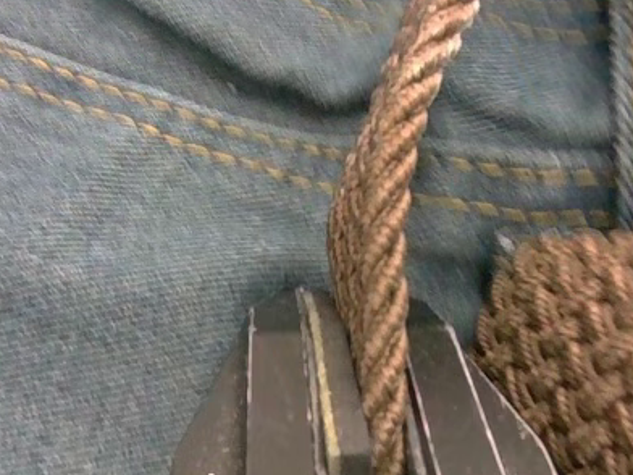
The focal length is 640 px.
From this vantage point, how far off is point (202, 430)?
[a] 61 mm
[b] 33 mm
a
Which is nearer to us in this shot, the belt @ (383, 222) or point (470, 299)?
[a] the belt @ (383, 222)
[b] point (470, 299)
a
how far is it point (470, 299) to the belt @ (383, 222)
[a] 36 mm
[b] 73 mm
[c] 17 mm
a
